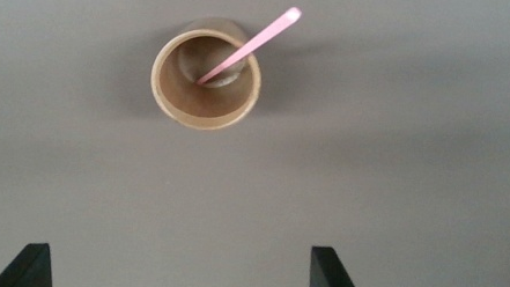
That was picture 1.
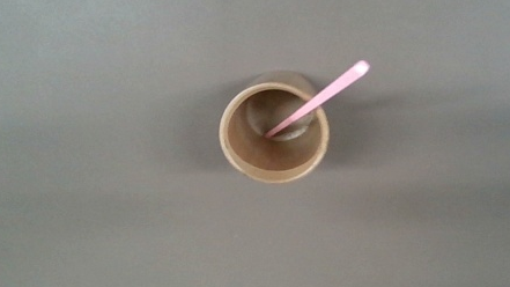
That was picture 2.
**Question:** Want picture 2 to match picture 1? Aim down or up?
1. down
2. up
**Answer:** 1.

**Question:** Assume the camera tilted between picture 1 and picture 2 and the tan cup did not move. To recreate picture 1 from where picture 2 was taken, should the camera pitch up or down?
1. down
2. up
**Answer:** 1.

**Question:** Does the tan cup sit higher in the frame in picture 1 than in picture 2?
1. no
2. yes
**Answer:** 2.

